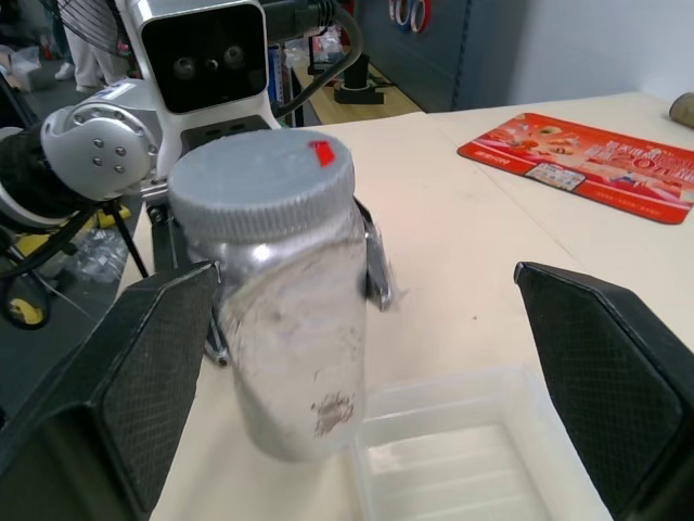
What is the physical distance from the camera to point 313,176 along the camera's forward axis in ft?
0.356

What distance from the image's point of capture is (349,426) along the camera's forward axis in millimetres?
160

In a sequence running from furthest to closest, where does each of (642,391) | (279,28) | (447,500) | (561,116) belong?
(561,116)
(447,500)
(279,28)
(642,391)

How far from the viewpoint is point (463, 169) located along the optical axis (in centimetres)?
53.7

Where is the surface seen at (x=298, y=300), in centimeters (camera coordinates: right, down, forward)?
(-1.2, 1.1, 11.6)

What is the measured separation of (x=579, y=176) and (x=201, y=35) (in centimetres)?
49.4

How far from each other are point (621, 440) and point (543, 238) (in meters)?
0.390

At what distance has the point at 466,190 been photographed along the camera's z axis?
496 mm

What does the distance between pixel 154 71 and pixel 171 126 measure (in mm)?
27

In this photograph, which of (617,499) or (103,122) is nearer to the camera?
(617,499)

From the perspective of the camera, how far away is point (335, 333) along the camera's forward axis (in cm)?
12.9

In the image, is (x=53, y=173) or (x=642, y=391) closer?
(x=642, y=391)

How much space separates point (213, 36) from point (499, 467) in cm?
25.6

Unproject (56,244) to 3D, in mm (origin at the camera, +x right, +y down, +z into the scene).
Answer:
(-199, -10, 294)

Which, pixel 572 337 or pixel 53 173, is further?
pixel 53 173

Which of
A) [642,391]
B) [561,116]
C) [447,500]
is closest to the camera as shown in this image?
[642,391]

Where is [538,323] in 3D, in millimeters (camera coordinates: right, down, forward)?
(42, 14, 93)

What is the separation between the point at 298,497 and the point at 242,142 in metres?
0.194

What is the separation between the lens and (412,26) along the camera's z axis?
1178mm

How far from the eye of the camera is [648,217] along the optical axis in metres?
0.442

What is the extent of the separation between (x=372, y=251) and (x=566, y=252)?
12.84 inches

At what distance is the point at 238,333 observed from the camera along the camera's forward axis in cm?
11.6

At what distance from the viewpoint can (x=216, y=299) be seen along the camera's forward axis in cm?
11.2
